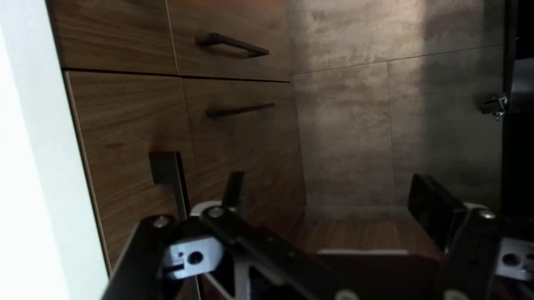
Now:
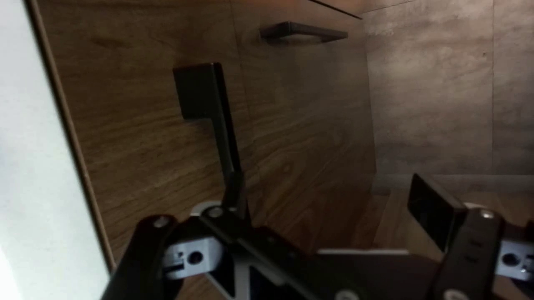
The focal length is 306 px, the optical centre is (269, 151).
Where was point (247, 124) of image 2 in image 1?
[195, 180]
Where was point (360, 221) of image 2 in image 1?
hidden
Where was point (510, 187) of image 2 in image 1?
[408, 216]
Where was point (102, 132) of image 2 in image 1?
[109, 198]
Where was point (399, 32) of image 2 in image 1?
[323, 91]
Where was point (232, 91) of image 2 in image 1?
[185, 160]
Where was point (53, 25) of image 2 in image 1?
[88, 142]
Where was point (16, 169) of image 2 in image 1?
[69, 223]
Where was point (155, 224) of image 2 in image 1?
on the gripper
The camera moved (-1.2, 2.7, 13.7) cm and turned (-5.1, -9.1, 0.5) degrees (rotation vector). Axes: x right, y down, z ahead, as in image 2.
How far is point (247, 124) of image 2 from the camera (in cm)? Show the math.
In image 1: (195, 180)
Lens distortion: small
Without the rotation = (195, 180) rotated by (5.1, 9.1, -0.5) degrees = (245, 153)
Shift in y = 153 - 124 = 29 px
Pixels from centre = 153 - 151 = 2 px
Depth = (focal length * move down - pixels from centre * move ahead) / shift = (306 * 2.7 - 2 * 13.7) / 29 = (826.2 - 27.4) / 29 = 798.8 / 29 = 27.5 cm
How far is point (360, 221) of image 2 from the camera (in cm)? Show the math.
In image 1: hidden, so can't triangulate
Depth ≈ 68.2 cm
